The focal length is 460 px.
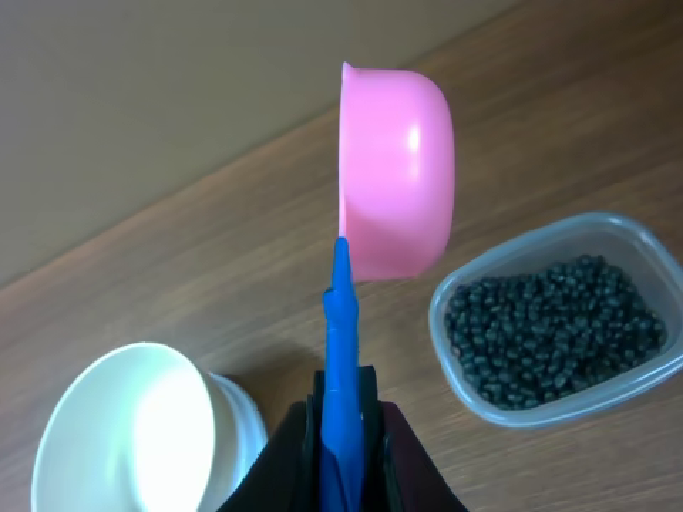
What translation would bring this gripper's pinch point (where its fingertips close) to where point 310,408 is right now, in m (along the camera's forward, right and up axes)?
(-0.010, -0.006, 0.006)

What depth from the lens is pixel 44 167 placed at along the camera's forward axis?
20.20 inches

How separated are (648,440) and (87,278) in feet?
1.996

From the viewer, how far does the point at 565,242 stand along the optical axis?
13.02 inches

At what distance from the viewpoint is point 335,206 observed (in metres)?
0.493

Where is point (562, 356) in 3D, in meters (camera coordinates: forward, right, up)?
(0.302, 0.146, -0.066)

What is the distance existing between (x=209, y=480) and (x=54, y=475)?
0.510 ft

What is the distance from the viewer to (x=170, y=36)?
1.428 feet

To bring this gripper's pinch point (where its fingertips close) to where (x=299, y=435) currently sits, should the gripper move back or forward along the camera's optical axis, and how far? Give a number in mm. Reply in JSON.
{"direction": "back", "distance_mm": 19}

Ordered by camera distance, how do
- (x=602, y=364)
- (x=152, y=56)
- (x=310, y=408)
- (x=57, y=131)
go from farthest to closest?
(x=57, y=131)
(x=152, y=56)
(x=602, y=364)
(x=310, y=408)

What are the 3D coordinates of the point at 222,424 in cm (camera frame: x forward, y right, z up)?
(33.9, -8.7, -12.4)

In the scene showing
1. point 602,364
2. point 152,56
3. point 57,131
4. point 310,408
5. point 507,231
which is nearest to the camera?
point 310,408

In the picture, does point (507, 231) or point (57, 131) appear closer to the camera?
point (507, 231)

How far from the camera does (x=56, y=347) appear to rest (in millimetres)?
557

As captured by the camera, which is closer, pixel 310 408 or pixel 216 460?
pixel 310 408

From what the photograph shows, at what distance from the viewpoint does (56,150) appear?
49.9 cm

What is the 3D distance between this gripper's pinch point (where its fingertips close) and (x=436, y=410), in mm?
301

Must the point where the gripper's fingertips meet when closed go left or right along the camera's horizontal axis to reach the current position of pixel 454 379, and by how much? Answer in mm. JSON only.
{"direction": "right", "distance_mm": 74}

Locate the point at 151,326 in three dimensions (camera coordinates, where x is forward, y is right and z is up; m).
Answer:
(0.515, -0.212, -0.079)

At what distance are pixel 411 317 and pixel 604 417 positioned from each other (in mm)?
163

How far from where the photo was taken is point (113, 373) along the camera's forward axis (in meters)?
0.391

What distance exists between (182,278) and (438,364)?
306mm

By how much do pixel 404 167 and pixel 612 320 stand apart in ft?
0.885

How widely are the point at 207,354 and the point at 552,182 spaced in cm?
37.4

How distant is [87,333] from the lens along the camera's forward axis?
1.798 feet

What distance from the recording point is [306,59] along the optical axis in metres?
0.496
